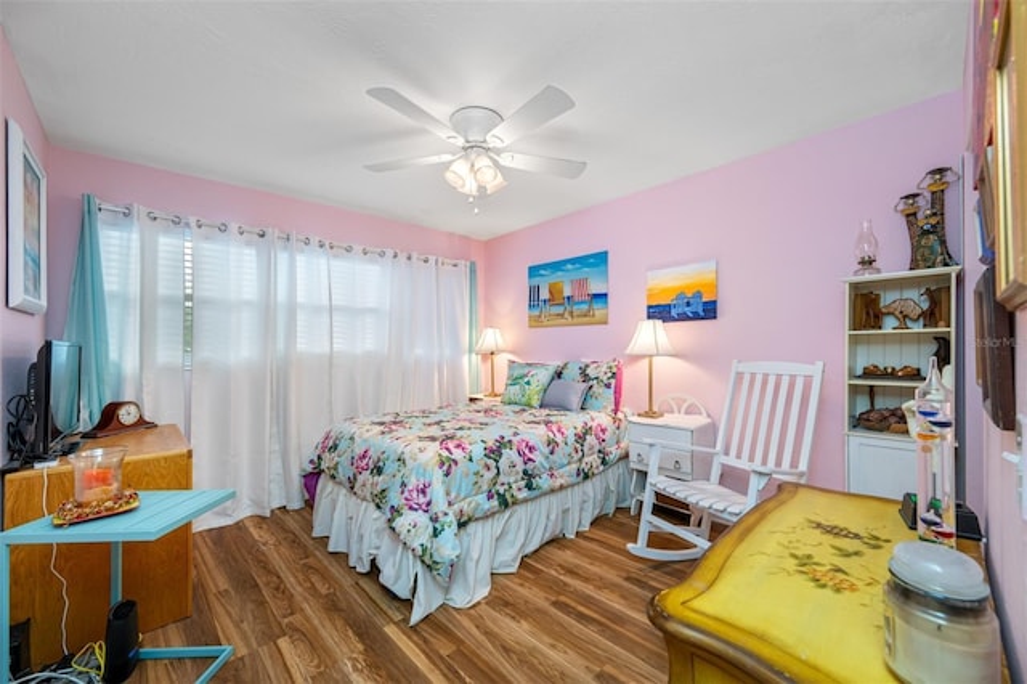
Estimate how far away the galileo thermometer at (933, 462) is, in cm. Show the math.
Edge pixels: (933, 356), (936, 542)
Actual size ~ 38.3 cm
Size in pixels = sqrt((936 - 933)**2 + (542 - 356)**2) = 186 px
Focal length ~ 430 px
Depth = focal length * actual size / size in pixels = 430 * 38.3 / 186 = 88.5 cm
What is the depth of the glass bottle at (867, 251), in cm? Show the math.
Edge pixels: (864, 220), (867, 275)
Actual size ~ 28.3 cm
Size in pixels = sqrt((867 - 864)**2 + (275 - 220)**2) = 55 px
Depth = focal length * actual size / size in pixels = 430 * 28.3 / 55 = 221.3 cm
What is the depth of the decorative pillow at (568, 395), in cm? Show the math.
Edge pixels: (542, 396), (585, 396)
Actual size ~ 32.6 cm
Size in pixels = 585 - 542 = 43 px
Depth = focal length * actual size / size in pixels = 430 * 32.6 / 43 = 326.0 cm
